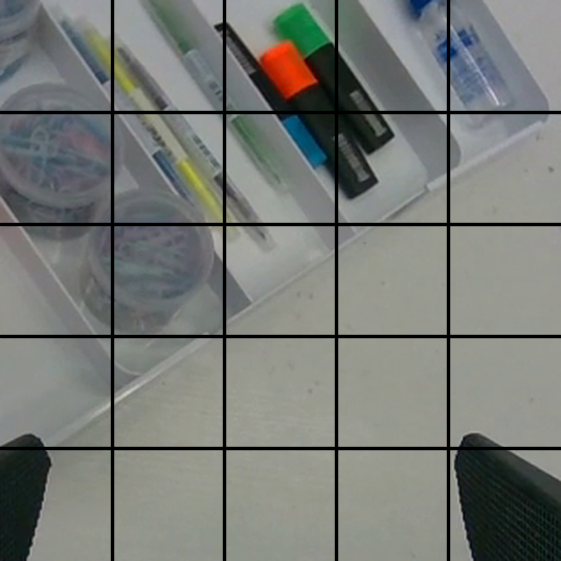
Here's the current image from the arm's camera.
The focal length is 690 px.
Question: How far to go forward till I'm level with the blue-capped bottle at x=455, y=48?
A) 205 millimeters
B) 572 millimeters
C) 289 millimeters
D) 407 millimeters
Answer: D) 407 millimeters

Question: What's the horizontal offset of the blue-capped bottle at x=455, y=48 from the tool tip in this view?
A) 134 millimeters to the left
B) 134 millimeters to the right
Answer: B) 134 millimeters to the right

